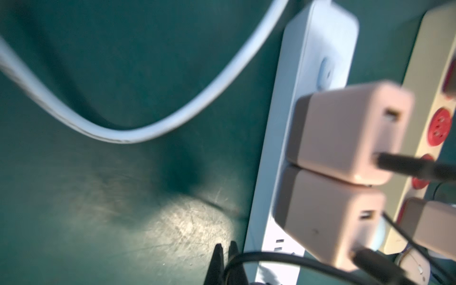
- I'm aiming for the white power strip at (320, 34): left or right from here?
- Right.
- Ignoring left-right and up-down, how far ahead of the fingers along the approach axis is the white power strip at (320, 34)?
- ~2.2 in.
